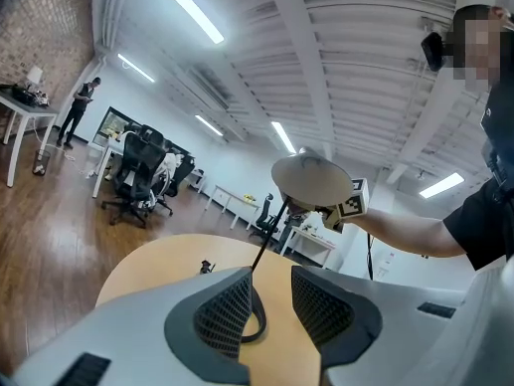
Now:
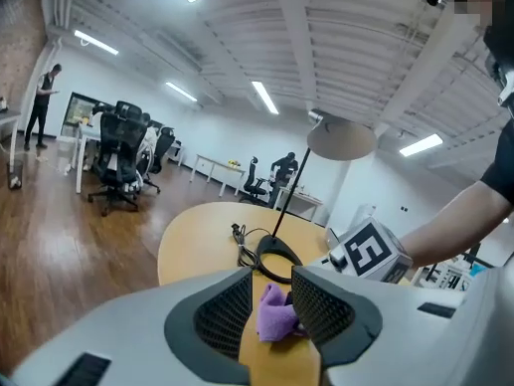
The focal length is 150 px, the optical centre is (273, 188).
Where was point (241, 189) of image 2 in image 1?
[253, 224]
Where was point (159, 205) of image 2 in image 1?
[168, 226]
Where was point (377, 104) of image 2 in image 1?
[394, 145]
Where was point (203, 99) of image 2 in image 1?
[228, 135]
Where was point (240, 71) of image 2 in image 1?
[262, 111]
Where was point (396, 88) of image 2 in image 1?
[412, 126]
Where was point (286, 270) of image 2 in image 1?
hidden
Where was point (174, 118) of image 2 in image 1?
[201, 149]
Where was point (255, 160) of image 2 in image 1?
[270, 197]
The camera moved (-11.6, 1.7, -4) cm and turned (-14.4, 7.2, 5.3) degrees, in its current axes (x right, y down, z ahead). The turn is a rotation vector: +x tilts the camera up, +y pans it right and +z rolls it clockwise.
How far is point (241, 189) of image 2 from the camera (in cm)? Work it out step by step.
In image 1: (253, 224)
Lens distortion: small
Corrected for the turn = (253, 224) rotated by (14.4, -7.2, -5.3) degrees = (236, 189)
Parallax in x = 236 − 241 = -5 px, too small to triangulate
Estimated depth ≈ 435.8 cm
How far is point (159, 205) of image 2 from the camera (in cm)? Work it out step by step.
In image 1: (168, 226)
Lens distortion: too large to triangulate
Estimated depth ≈ 179.9 cm
